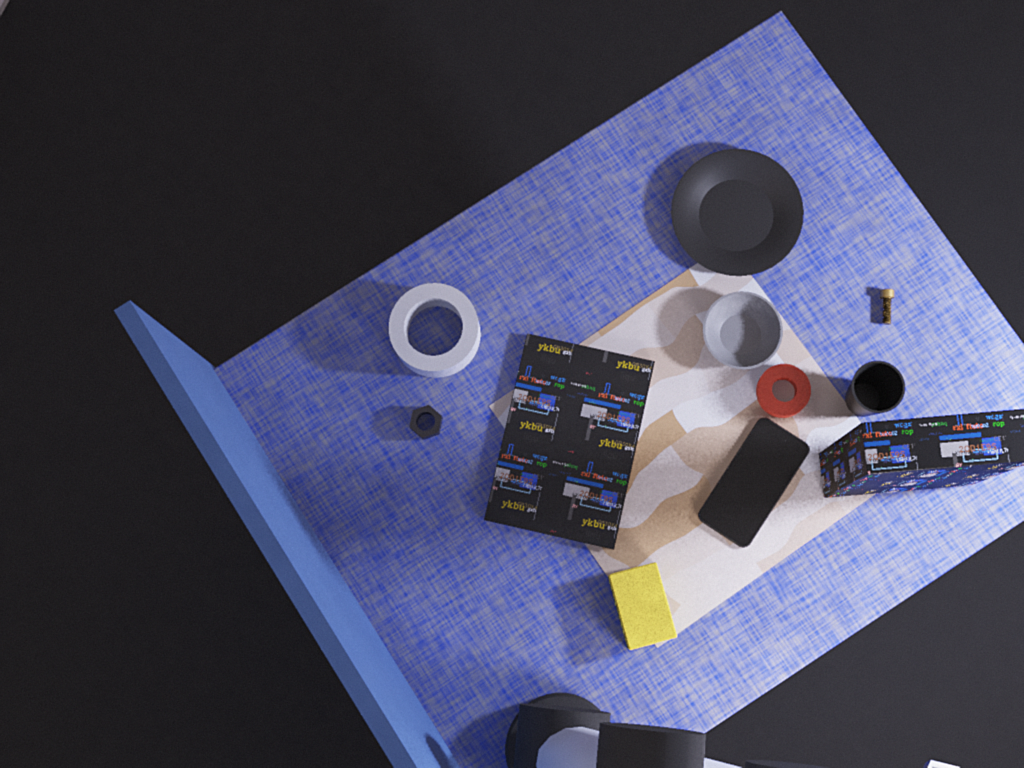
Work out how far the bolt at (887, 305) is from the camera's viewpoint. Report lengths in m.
1.95 m

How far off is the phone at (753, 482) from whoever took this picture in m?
1.92 m

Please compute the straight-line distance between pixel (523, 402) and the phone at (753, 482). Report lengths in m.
0.31 m

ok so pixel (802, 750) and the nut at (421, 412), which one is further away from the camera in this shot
pixel (802, 750)

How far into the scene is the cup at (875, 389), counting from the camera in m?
1.94 m

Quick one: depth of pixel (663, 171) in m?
2.01 m

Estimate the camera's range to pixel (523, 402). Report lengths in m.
1.95 m

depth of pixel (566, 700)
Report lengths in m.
1.86 m

